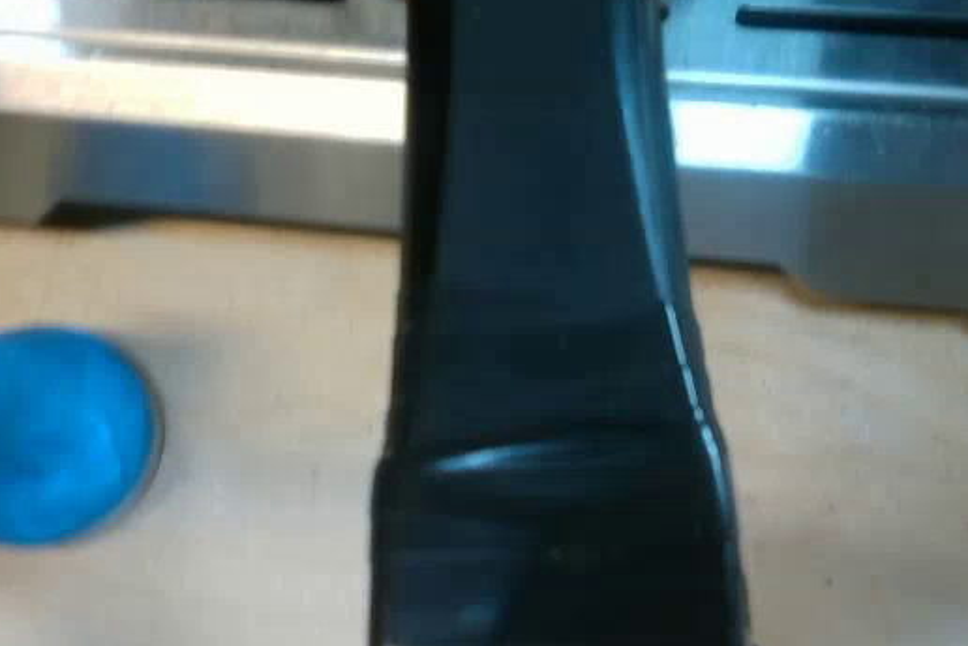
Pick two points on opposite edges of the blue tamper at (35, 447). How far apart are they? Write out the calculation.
Actual size ~ 4.8 cm
Edges: (35, 327), (35, 545)
Size in the image = 545 - 327 = 218 px
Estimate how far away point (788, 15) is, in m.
0.21
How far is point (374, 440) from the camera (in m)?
0.26
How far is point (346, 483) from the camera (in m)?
0.25
